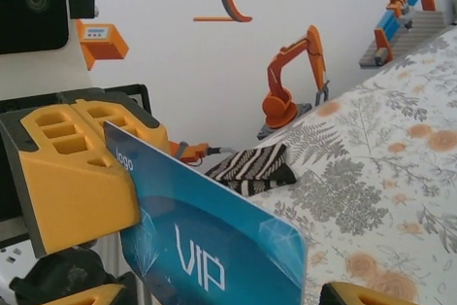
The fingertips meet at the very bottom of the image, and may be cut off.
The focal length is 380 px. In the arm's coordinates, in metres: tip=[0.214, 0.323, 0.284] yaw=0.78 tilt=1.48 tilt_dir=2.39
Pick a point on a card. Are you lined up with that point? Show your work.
Card: at (204, 271)
Where the gripper would land if lowered straight down: (226, 302)
Error right in the image ~ -0.001 m
Error up in the image ~ 0.003 m
Image right, in the arm's axes = (cos(yaw), sin(yaw)) = (cos(0.78), sin(0.78)) = (0.711, 0.703)
Image up, in the arm's axes = (-sin(yaw), cos(yaw)) = (-0.703, 0.711)
Move = error right * image right + error up * image up = -0.001 * (0.711, 0.703) + 0.003 * (-0.703, 0.711) = (-0.003, 0.001) m
Target = tip + move = (0.214, 0.323) + (-0.003, 0.001) = (0.211, 0.324) m
Distance to move = sqrt((-0.003)**2 + 0.001**2) = 0.003 m
Lined up (within 0.02 m)? 0.003 < 0.02, so yes
